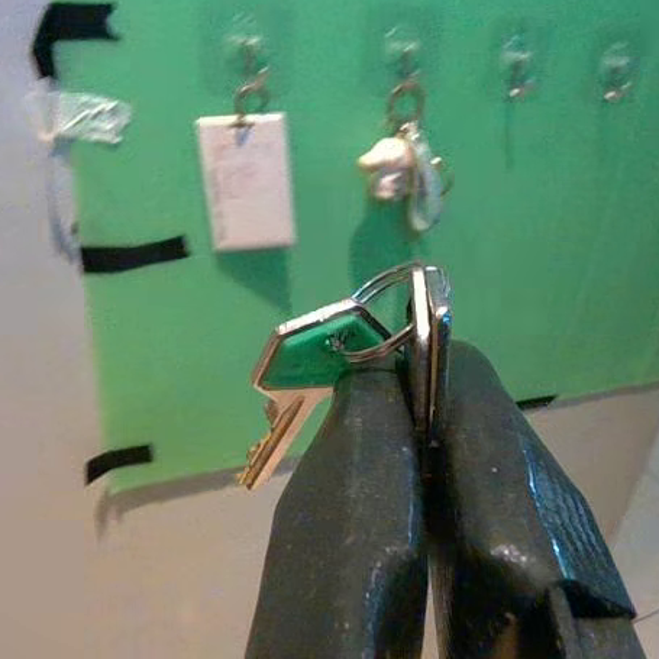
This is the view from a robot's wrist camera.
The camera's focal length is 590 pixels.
Input: Would pulling the green board located at column 595, row 213 to the left bring it closer to the centre of the photo? Return JSON.
Output: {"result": "yes"}
Input: Of the white tag located at column 244, row 160 and the small key located at column 299, row 368, is the small key located at column 299, row 368 the one that isn't nearer the camera? Return JSON.
Output: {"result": "no"}
Input: A rangefinder aimed at the small key located at column 299, row 368 accidentally measured the white tag located at column 244, row 160 instead. Is the resulting reading for the small key located at column 299, row 368 too high or too low? Return JSON.
Output: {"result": "too high"}
